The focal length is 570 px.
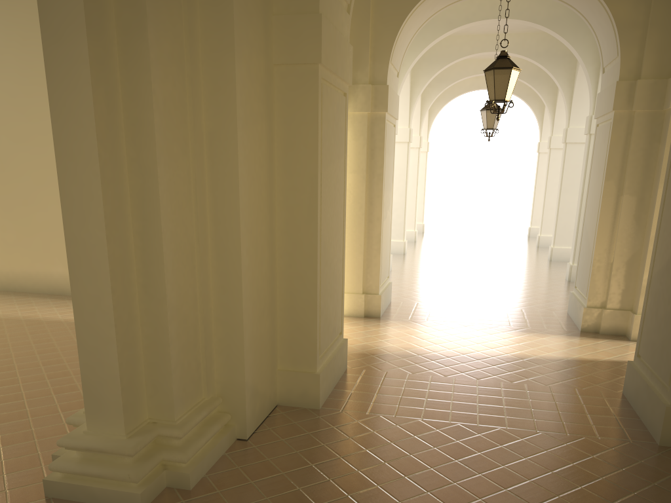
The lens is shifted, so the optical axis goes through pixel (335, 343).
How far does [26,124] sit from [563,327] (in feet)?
36.0

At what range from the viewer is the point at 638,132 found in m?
8.89

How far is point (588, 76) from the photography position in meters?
13.5

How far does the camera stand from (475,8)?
13.6 metres

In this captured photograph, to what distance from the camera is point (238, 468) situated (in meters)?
5.16

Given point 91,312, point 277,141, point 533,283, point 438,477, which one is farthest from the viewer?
point 533,283

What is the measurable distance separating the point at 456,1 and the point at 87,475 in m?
9.96

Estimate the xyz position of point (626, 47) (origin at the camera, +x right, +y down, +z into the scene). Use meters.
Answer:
(4.41, -4.49, 8.71)

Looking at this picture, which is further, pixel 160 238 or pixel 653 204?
pixel 653 204

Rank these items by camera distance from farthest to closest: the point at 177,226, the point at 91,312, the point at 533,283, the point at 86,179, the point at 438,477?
the point at 533,283 > the point at 438,477 > the point at 177,226 > the point at 91,312 > the point at 86,179

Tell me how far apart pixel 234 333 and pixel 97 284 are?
1.42 metres

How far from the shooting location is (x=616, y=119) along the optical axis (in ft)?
29.5

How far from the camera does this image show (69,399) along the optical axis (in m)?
6.64

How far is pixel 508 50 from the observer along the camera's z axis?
55.8 ft

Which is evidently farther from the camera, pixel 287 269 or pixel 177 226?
pixel 287 269

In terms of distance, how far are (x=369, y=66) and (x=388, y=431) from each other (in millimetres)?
6599

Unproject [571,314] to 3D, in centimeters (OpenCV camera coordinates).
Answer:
(449, -54, 1094)

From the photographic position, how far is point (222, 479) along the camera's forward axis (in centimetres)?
498

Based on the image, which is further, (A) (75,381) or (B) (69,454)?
(A) (75,381)

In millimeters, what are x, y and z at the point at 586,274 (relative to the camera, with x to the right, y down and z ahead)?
(4402, -1208, 10051)

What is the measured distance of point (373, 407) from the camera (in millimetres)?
6553

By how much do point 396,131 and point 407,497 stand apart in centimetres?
1223

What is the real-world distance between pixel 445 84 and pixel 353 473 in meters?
19.6
